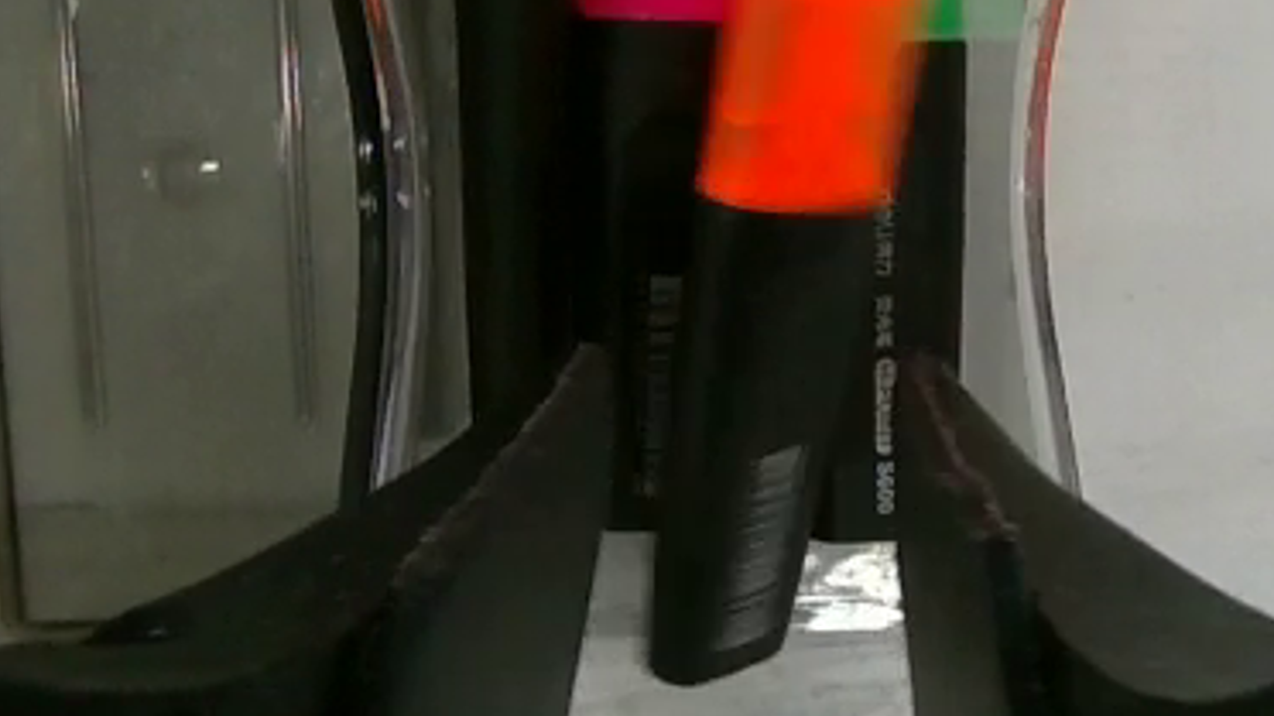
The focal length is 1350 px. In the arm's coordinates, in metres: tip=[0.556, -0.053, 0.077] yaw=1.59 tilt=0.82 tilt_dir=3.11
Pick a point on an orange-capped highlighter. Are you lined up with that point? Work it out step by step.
Orange-capped highlighter: at (779, 320)
Where the gripper would land if it went straight down: (748, 342)
Offset right in the image ≈ 0.004 m
Offset up in the image ≈ 0.003 m
Image right, in the arm's axes = (cos(yaw), sin(yaw)) = (cos(1.59), sin(1.59)) = (-0.019, 1.000)
Image up, in the arm's axes = (-sin(yaw), cos(yaw)) = (-1.000, -0.019)
Move = offset right · image right + offset up · image up = 0.004 · (-0.019, 1.000) + 0.003 · (-1.000, -0.019) = (-0.003, 0.004) m
Target = tip + move = (0.556, -0.053) + (-0.003, 0.004) = (0.553, -0.049) m
Distance to move = √((-0.003)² + 0.004²) = 0.005 m
Lined up (within 0.02 m)? 0.005 < 0.02, so yes
